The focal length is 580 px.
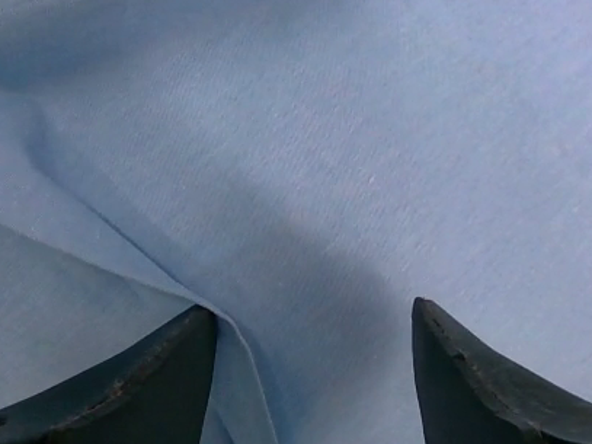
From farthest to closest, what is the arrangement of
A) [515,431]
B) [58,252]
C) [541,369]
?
[541,369] > [58,252] > [515,431]

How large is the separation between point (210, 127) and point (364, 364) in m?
0.079

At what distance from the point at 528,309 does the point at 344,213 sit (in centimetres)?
6.8

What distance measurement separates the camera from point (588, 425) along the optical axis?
6.7 cm

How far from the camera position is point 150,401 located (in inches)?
3.71

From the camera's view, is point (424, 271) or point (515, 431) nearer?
point (515, 431)

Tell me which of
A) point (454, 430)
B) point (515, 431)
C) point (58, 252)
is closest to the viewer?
point (515, 431)

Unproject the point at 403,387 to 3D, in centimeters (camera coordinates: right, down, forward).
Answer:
(3.2, 4.9, 16.6)

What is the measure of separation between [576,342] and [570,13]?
108 mm

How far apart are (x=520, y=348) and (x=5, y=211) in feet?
0.497

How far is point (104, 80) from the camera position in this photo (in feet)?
0.515

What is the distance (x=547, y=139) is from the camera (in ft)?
0.592

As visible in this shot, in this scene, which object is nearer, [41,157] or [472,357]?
[472,357]

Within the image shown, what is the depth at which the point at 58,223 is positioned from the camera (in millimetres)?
151

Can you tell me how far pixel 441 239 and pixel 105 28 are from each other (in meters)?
0.109

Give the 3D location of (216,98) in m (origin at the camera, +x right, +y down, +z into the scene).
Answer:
(-0.021, -0.034, 0.159)

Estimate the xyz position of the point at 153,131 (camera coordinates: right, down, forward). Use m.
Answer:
(-0.038, -0.024, 0.156)

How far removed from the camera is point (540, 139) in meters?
0.180

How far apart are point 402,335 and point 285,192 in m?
0.054

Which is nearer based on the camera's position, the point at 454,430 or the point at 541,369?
the point at 454,430

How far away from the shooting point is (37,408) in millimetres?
83

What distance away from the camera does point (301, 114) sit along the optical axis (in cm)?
16.4

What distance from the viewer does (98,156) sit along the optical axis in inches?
6.07
